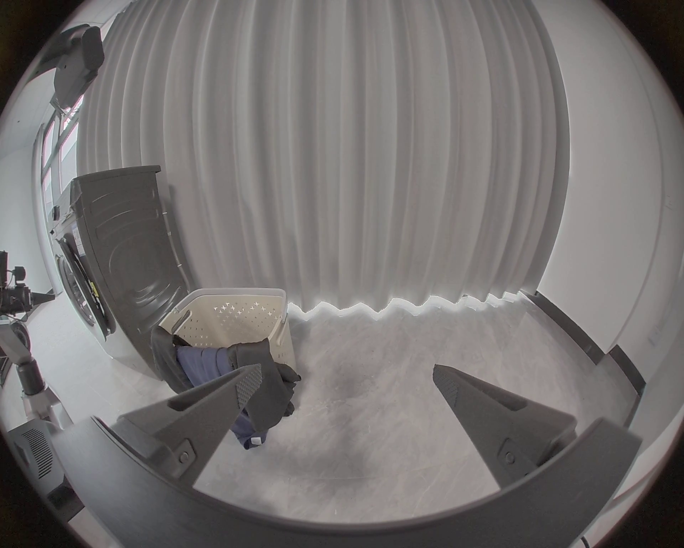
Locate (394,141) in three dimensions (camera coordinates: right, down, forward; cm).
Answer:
(20.1, -51.6, 61.2)

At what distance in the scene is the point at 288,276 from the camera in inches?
36.55

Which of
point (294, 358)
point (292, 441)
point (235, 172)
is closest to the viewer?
point (292, 441)

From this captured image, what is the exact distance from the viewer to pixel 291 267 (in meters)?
0.896

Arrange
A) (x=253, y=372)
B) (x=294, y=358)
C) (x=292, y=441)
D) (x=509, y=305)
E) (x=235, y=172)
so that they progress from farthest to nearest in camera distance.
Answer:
(x=509, y=305), (x=235, y=172), (x=294, y=358), (x=292, y=441), (x=253, y=372)

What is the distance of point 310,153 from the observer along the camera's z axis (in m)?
0.666

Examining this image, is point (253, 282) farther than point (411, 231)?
Yes

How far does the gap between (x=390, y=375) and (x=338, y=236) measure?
0.622m

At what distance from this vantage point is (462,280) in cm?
92.9

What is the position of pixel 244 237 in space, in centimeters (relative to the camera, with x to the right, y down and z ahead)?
(-50.7, -19.2, 88.4)

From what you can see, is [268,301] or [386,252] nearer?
[268,301]

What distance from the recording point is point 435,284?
0.989 metres

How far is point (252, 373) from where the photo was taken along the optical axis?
0.308 ft

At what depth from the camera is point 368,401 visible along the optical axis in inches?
22.46

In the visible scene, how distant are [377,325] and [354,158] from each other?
0.778 m

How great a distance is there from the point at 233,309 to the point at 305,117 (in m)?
0.775

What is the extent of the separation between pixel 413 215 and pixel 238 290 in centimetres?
79.4

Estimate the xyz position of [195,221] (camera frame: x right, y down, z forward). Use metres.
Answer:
(-0.759, -0.272, 0.783)

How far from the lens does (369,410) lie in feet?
1.773

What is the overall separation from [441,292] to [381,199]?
65.4 centimetres

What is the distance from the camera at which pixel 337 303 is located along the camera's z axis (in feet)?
3.256

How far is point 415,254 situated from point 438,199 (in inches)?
11.41
